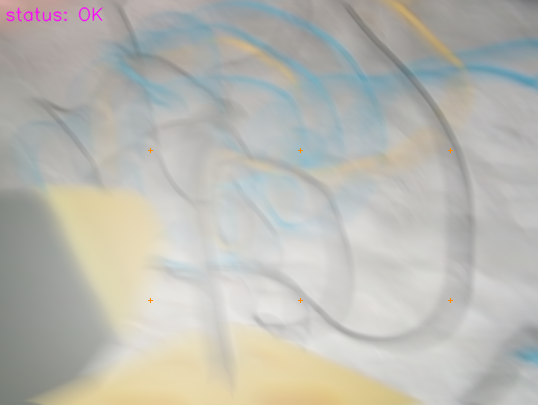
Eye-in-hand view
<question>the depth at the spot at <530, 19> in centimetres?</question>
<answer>Looks like 16.4 centimeters.</answer>
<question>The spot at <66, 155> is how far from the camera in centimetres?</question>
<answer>It's roughly 22.0 centimeters from the lens.</answer>
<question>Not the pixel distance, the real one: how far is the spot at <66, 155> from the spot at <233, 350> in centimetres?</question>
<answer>My estimate is 16.2 centimeters.</answer>
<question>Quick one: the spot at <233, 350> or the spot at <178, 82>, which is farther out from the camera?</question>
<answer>The spot at <178, 82> is farther.</answer>
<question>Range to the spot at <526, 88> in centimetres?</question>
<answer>About 16.4 centimeters from the camera.</answer>
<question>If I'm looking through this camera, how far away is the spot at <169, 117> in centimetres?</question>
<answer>Close to 20.4 centimeters.</answer>
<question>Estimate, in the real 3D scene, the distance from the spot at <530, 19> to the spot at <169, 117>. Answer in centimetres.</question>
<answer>The distance is about 12.5 centimeters.</answer>
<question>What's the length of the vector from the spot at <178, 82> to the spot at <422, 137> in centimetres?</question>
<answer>About 9.1 centimeters.</answer>
